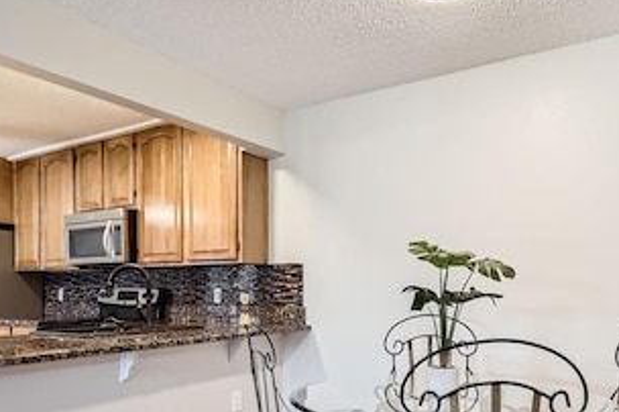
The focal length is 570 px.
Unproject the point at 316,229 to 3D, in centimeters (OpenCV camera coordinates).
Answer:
(5, 17, 373)

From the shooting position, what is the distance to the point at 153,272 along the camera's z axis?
14.6 feet

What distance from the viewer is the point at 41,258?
476 cm

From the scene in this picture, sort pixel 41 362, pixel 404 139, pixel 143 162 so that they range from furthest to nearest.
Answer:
pixel 143 162 > pixel 404 139 > pixel 41 362

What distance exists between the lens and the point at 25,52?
7.93 ft

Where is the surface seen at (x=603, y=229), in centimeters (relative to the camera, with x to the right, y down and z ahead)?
(143, 13, 279)

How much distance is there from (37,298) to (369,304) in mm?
3420

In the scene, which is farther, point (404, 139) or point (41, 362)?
point (404, 139)

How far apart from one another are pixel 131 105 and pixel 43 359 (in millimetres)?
1338

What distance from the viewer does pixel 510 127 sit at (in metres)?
3.13

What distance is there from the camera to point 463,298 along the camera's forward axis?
230 centimetres

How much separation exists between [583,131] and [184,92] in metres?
2.06

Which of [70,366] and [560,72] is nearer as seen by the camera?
[70,366]

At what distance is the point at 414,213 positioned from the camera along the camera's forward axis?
3.38 meters

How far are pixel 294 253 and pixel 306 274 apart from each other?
0.17 meters

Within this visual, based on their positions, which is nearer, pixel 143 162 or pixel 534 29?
pixel 534 29

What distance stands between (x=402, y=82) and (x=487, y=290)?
1323 millimetres

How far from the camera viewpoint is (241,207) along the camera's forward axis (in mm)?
3703

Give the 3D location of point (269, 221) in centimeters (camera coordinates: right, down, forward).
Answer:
(-27, 13, 395)

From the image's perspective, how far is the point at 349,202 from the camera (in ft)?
11.9

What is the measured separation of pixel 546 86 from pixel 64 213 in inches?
142

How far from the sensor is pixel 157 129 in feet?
13.6

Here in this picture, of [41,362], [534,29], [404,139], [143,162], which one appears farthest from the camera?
[143,162]
